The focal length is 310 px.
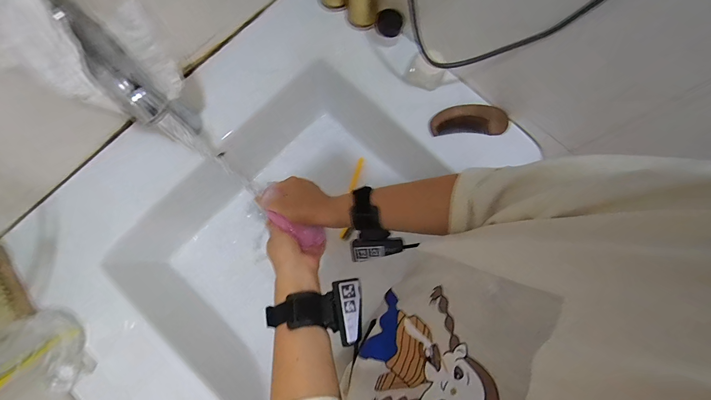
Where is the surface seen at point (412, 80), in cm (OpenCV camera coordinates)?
(9.1, -19.3, 50.5)

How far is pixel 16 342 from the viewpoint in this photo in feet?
1.203

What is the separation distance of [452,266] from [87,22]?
1.236 ft

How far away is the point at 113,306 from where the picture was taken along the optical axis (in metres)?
0.442

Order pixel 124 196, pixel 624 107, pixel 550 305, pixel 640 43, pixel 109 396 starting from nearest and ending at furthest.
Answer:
pixel 550 305 → pixel 640 43 → pixel 624 107 → pixel 109 396 → pixel 124 196

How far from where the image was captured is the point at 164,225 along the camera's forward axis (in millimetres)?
532

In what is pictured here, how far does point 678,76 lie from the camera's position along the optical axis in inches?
11.22

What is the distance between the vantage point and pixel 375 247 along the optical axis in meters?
0.412

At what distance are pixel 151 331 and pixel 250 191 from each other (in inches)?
10.07

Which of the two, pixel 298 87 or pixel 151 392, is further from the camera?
pixel 298 87

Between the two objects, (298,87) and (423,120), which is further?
(298,87)

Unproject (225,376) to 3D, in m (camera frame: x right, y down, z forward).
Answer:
(-0.187, 0.254, 0.451)

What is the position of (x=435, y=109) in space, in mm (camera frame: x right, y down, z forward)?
(127, -144, 500)

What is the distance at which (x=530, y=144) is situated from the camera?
0.501 m

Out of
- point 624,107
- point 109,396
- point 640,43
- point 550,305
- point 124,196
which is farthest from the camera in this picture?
point 124,196

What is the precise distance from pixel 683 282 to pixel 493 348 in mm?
104

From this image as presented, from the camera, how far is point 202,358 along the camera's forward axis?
44.7 centimetres

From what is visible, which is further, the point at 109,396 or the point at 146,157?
the point at 146,157

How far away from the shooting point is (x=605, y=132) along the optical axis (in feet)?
1.356

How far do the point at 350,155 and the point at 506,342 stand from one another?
1.603ft

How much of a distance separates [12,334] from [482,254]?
1.737 feet

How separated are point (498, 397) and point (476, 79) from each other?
0.476m

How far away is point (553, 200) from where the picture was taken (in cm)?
24.3
